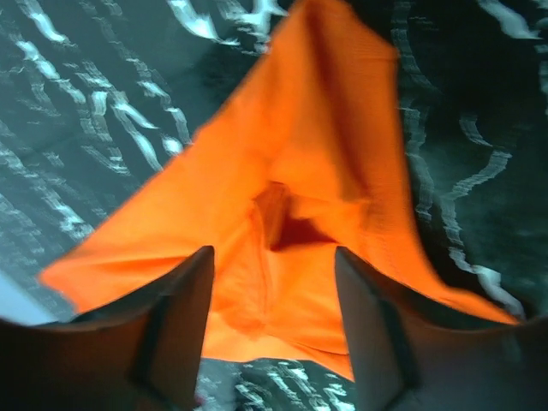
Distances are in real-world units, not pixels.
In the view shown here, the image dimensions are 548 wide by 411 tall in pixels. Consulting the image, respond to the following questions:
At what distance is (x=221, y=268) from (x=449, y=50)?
0.692 ft

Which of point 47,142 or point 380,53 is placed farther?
point 47,142

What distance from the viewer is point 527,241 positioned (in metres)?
0.157

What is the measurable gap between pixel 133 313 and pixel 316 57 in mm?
122

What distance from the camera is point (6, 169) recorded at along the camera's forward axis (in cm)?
37.7

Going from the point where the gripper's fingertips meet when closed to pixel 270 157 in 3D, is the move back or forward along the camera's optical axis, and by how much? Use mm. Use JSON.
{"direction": "forward", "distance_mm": 33}

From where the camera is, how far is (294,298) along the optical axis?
0.251 m

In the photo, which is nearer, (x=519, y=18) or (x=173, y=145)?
(x=519, y=18)

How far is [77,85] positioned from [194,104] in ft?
0.334

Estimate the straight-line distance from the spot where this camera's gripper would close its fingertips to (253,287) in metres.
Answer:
0.123

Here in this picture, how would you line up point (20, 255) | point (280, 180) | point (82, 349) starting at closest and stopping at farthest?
1. point (82, 349)
2. point (280, 180)
3. point (20, 255)

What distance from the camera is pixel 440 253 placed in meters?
0.183

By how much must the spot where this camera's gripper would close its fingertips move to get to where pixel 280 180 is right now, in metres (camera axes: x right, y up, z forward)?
(0.003, 0.035, 0.037)

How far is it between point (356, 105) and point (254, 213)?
0.318ft

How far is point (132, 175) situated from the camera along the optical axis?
0.270m

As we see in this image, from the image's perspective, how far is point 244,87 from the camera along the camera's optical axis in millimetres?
172

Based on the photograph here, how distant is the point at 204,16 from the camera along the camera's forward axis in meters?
0.160

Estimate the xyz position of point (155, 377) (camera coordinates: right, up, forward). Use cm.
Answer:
(-2.8, -3.8, 7.6)

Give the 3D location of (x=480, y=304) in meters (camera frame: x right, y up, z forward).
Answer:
(0.110, -0.052, 0.180)

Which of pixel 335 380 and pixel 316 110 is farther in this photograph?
pixel 335 380

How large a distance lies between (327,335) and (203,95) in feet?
0.647

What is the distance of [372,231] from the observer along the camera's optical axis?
0.575ft

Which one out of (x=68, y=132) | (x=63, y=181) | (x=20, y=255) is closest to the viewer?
(x=68, y=132)

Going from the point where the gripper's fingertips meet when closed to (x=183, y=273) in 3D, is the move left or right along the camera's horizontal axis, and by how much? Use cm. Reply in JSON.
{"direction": "left", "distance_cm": 2.8}

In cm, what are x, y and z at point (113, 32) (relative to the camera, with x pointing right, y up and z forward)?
(-9.4, 10.2, 19.0)

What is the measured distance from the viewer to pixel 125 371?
0.061 metres

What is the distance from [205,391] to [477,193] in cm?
58.2
